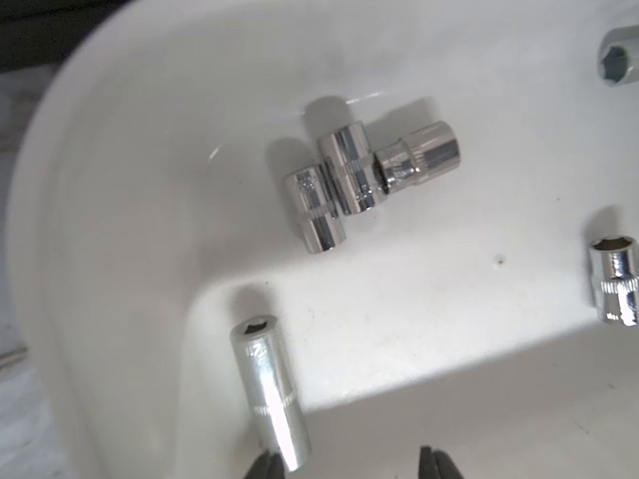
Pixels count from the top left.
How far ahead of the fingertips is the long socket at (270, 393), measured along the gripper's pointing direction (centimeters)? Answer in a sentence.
The forward offset of the long socket at (270, 393) from the gripper's fingertips along the approach axis is 4.0 cm.

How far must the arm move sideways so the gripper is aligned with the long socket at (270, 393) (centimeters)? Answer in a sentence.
I need to move sideways to line up with the long socket at (270, 393), and the move is 2.8 cm to the left.

